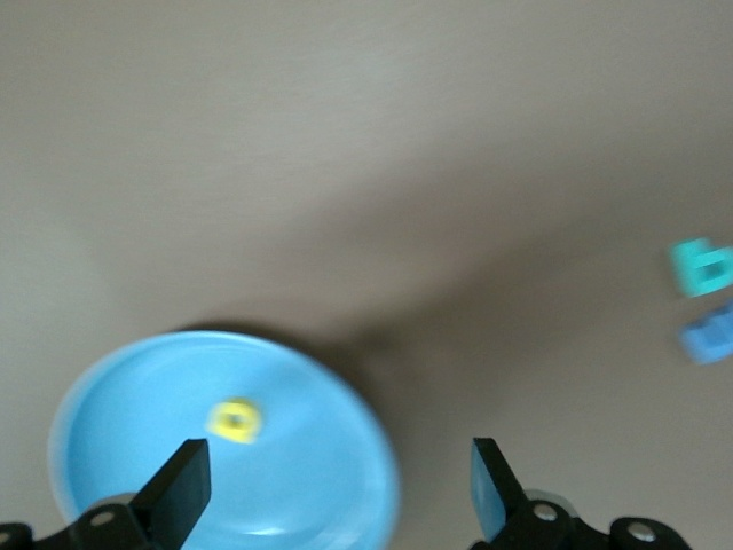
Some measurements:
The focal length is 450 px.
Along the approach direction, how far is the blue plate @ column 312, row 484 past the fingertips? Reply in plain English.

The gripper's remaining advance to be level with the blue plate is 10.6 cm.

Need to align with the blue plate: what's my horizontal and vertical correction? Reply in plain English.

To point right at the blue plate, I need to shift 2.6 cm to the left and 7.5 cm down.

